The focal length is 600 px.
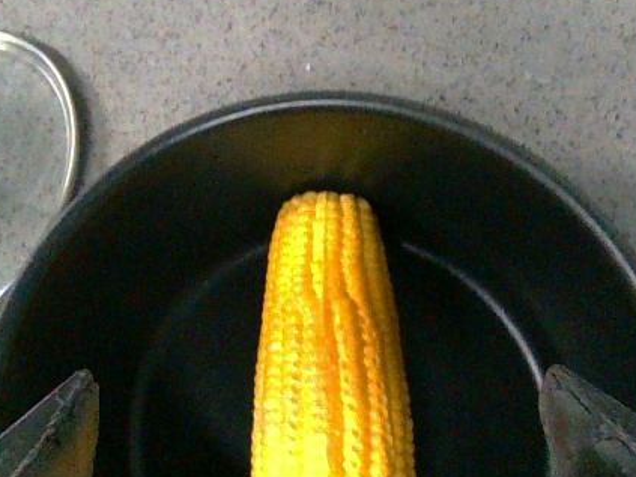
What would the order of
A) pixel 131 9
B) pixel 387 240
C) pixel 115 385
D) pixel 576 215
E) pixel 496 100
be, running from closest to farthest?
pixel 576 215 < pixel 115 385 < pixel 387 240 < pixel 496 100 < pixel 131 9

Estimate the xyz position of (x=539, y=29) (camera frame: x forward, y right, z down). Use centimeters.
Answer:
(26.4, 9.4, -8.9)

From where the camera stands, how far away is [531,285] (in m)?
0.189

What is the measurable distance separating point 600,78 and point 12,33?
0.913 feet

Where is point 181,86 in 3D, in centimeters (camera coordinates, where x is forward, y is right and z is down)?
(27.3, -6.3, -7.0)

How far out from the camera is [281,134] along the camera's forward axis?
0.559 ft

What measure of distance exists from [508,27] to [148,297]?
0.190 meters

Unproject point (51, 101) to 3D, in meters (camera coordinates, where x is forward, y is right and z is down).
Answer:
(0.276, -0.127, -0.065)

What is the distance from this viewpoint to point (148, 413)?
0.697 ft

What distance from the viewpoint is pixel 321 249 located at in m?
0.188

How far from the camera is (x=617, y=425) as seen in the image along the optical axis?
8.5 cm

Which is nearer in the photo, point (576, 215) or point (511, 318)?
point (576, 215)

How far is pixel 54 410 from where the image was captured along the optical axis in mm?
83

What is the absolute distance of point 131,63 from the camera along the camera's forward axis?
11.08 inches

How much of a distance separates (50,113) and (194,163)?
14.1 cm

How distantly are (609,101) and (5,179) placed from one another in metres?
0.261

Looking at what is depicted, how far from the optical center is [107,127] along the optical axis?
270mm

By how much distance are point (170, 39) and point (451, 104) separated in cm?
13.5

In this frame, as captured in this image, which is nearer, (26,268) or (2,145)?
(26,268)

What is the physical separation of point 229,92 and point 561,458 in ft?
0.700

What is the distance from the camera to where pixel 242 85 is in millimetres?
269

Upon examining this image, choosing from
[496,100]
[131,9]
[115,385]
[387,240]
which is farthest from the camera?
[131,9]
